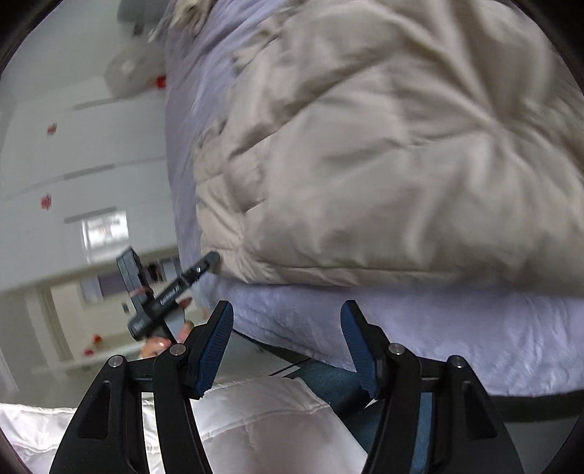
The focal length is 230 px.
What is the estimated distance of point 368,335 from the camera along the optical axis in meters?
0.079

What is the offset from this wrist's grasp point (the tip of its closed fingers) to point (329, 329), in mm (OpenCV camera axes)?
(46, 50, 100)

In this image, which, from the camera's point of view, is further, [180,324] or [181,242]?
[181,242]

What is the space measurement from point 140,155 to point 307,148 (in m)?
1.986

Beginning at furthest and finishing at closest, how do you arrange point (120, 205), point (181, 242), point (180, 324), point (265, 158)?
point (120, 205)
point (181, 242)
point (180, 324)
point (265, 158)

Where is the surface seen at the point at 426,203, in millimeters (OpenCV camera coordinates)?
(68, -22, 91)

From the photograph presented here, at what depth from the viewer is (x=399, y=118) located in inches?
3.78

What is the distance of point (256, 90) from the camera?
17.7cm

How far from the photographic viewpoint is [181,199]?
2.092ft

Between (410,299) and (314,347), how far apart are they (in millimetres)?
144

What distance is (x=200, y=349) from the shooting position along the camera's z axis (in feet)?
0.241

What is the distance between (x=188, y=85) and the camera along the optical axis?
50.5 centimetres

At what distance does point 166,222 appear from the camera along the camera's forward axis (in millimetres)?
1702

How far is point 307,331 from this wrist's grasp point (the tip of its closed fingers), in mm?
143

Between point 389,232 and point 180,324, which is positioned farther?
point 180,324

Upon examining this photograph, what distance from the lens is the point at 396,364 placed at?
62 mm

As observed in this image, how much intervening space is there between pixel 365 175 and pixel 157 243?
1.917 m

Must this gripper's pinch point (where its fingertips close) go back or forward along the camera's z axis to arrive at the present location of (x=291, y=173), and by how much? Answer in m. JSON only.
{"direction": "forward", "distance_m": 0.046}

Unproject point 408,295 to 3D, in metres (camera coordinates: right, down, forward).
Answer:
(0.097, 0.037, 0.156)

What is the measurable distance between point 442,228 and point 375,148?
5.9 cm

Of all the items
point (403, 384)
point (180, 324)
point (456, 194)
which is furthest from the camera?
point (180, 324)

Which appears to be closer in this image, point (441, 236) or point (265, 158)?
point (441, 236)

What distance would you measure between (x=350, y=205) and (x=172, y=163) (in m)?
0.783

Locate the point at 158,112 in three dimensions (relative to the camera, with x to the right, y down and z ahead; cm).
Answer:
(-118.9, -127.7, 155.0)

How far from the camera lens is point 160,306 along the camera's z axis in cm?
27.1

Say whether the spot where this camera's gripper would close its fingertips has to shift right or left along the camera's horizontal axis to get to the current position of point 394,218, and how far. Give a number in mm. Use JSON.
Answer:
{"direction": "right", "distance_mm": 57}

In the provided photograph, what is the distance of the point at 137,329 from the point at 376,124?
0.348 m
